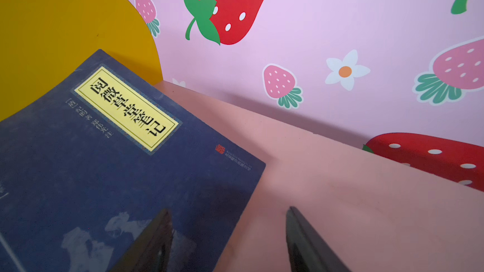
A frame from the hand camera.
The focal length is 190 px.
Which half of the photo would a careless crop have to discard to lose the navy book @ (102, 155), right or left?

left

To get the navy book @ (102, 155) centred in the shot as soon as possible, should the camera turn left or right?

left

